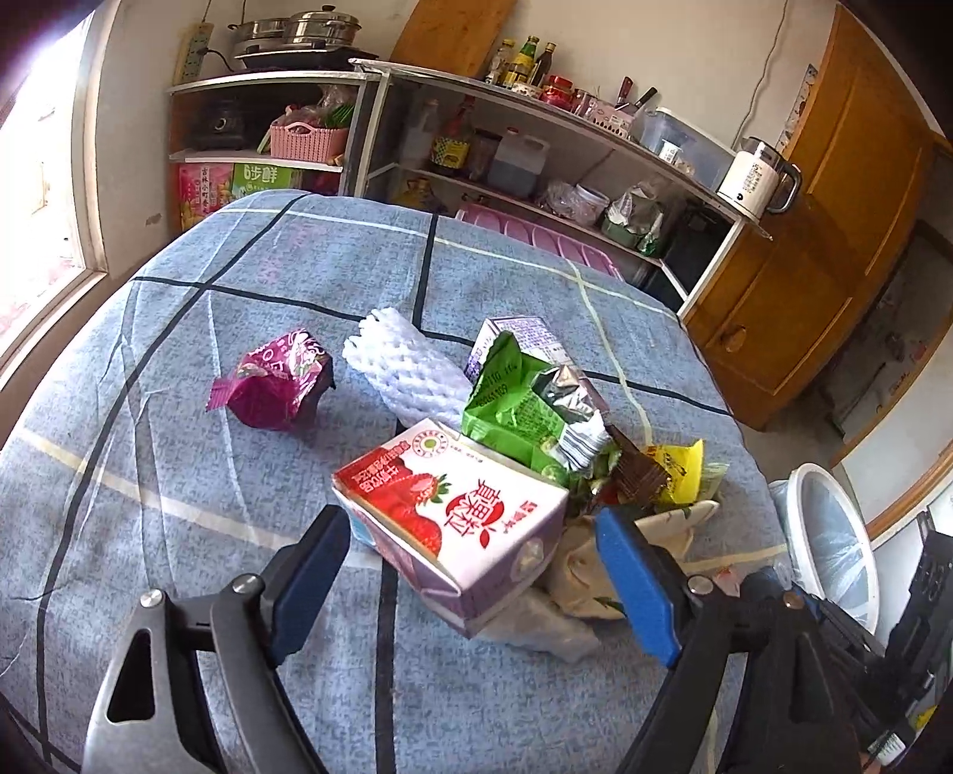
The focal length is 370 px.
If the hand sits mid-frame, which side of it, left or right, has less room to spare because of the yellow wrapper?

right

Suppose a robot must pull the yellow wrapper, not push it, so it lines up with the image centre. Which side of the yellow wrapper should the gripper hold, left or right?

left

